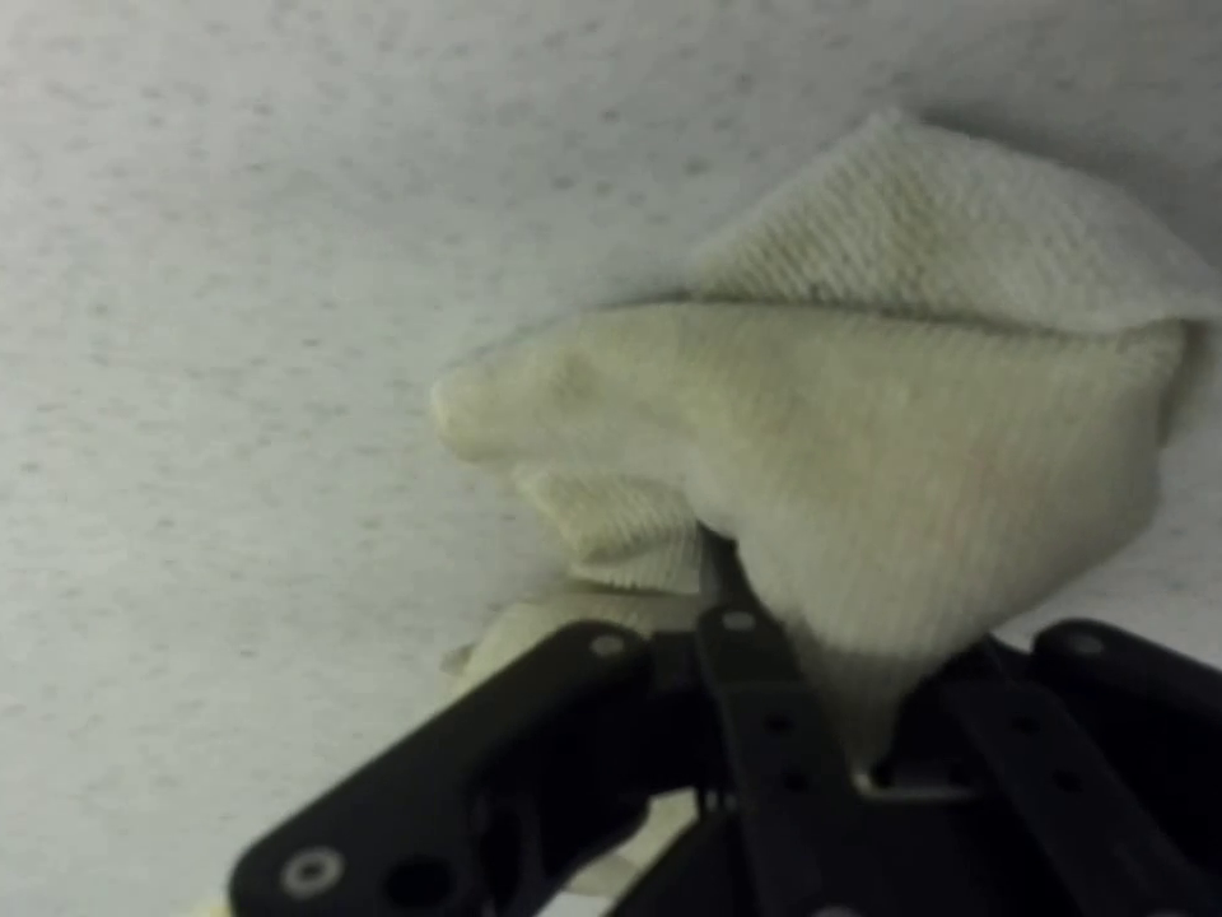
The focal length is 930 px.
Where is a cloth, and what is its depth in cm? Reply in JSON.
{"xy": [894, 396], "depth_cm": 13.0}
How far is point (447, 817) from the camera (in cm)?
9.1
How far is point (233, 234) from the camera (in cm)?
14.5
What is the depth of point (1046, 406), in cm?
12.4
